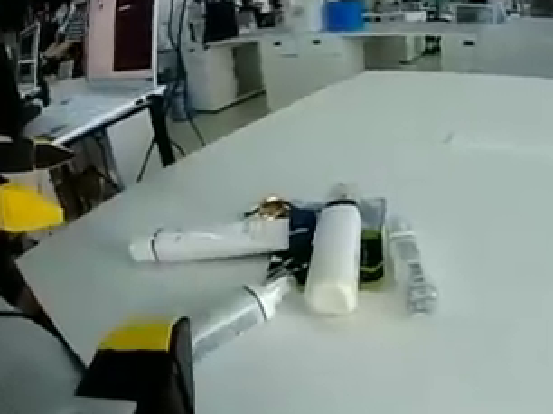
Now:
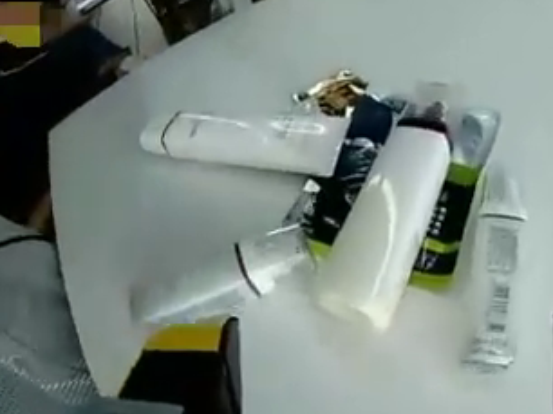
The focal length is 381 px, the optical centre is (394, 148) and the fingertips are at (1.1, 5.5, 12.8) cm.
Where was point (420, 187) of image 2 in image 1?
[350, 231]
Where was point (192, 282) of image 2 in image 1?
[220, 311]
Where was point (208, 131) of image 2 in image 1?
[188, 237]
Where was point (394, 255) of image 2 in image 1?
[348, 262]
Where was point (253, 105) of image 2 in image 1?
[210, 224]
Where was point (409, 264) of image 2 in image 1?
[357, 269]
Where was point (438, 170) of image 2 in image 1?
[357, 224]
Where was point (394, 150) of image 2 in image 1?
[326, 218]
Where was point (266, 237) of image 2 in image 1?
[262, 281]
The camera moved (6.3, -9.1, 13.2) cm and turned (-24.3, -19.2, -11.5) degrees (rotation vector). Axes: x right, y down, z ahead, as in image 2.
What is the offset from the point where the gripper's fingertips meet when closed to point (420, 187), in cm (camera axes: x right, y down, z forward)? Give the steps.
Same point in image 1: (350, 231)
Lens distortion: small
With the camera's turn undone = (350, 231) rotated by (24.3, 19.2, 11.5) degrees = (481, 69)
Shift in y = 69 - 187 = -118 px
Pixels from centre = 69 - 148 = -79 px
Depth = (focal length * move down - pixels from centre * move ahead) / shift = (381 * (-9.1) - (-79) * 13.2) / (-118) = (-3467.1 - (-1042.8)) / (-118) = -2424.3 / (-118) = 20.5 cm
Right of the camera = (x - centre x) * depth / focal length = (420 - 394) * 20.5 / 381 = 1.4 cm
Down from the camera = (y - centre y) * depth / focal length = (187 - 148) * 20.5 / 381 = 2.1 cm
Offset = (right, down, depth) - fingertips = (1.4, 2.1, 20.5) - (1.1, 5.5, 12.8) = (0.3, -3.4, 7.7) cm
Is that point where the fingertips would close? no
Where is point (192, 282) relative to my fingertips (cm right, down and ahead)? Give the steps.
Same point in image 1: (220, 311)
Lens distortion: large, but it has little effect on this depth
With the camera's turn undone = (220, 311) rotated by (24.3, 19.2, 11.5) degrees = (356, 114)
Shift in y = 114 - 282 = -168 px
Pixels from centre = 114 - 148 = -34 px
Depth = (focal length * move down - pixels from centre * move ahead) / shift = (381 * (-9.1) - (-34) * 13.2) / (-168) = (-3467.1 - (-448.8)) / (-168) = -3018.3 / (-168) = 18.0 cm
Right of the camera: about -11.2 cm
Down from the camera: about 7.5 cm
Offset = (right, down, depth) - fingertips = (-11.2, 7.5, 18.0) - (1.1, 5.5, 12.8) = (-12.3, 2.0, 5.2) cm
Is that point where the fingertips would close? no
